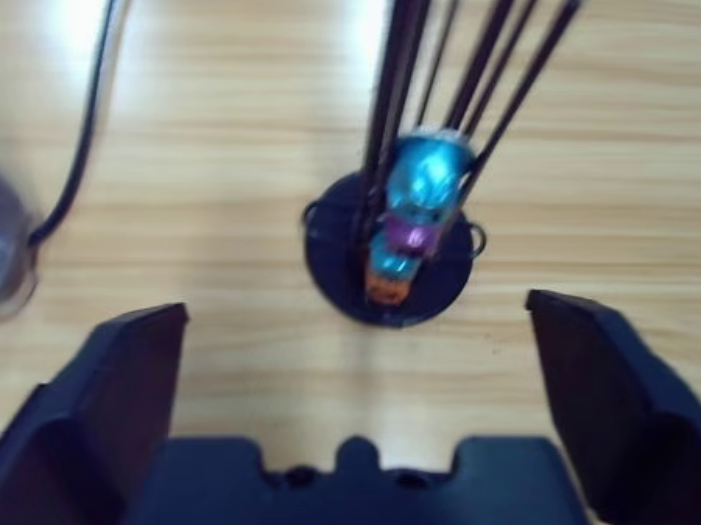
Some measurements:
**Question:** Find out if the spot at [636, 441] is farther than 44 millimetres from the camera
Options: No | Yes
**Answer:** Yes

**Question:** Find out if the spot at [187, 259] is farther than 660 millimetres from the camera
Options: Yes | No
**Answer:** No

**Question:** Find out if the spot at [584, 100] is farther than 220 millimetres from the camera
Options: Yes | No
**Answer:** Yes

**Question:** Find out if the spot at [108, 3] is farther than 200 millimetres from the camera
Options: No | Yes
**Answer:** Yes

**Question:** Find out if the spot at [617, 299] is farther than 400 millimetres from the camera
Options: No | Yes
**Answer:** No

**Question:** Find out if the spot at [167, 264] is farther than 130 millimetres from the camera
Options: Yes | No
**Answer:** Yes

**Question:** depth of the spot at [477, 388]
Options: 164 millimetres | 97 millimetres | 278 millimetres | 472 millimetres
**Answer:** 278 millimetres

